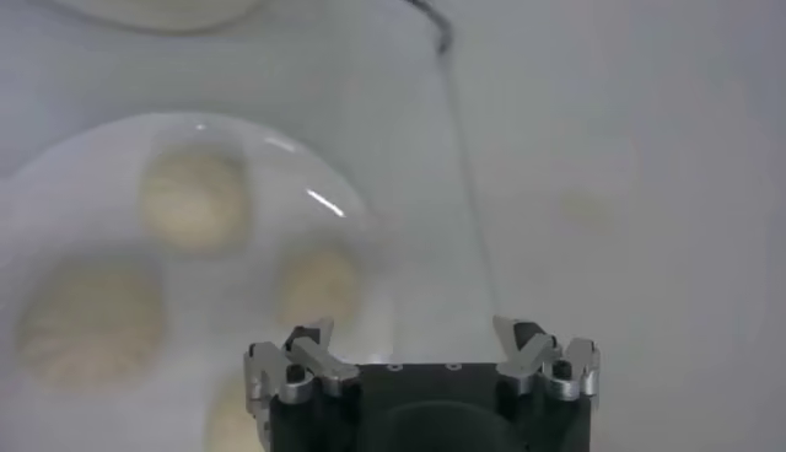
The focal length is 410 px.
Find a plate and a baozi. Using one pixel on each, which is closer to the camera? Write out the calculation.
Plate: at (73, 160), depth ≈ 28.5 cm
Baozi: at (194, 197), depth ≈ 33.3 cm
Depths: 28.5 < 33.3
Answer: plate
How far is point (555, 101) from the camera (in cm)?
41.4
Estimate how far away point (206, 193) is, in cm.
33.9
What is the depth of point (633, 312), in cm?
37.3
